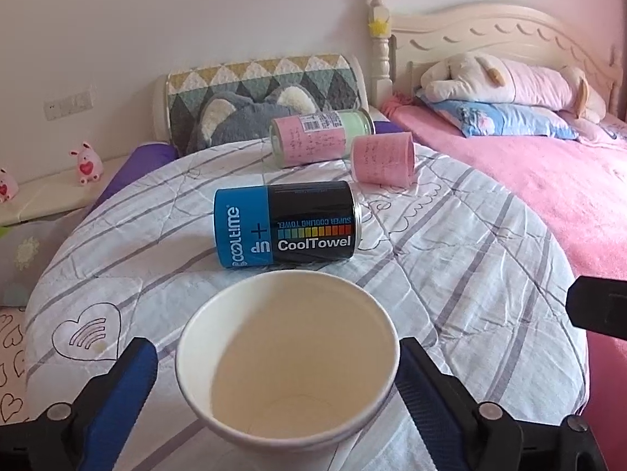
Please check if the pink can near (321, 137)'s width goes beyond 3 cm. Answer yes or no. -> yes
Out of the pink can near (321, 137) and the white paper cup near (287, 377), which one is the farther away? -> pink can
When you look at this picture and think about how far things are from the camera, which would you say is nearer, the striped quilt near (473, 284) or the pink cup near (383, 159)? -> striped quilt
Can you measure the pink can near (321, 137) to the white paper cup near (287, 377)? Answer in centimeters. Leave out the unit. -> 33.4
